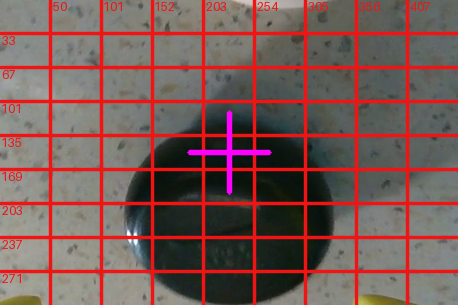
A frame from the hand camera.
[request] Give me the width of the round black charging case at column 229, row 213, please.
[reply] 4.7 cm
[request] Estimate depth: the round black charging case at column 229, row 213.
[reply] 9.4 cm
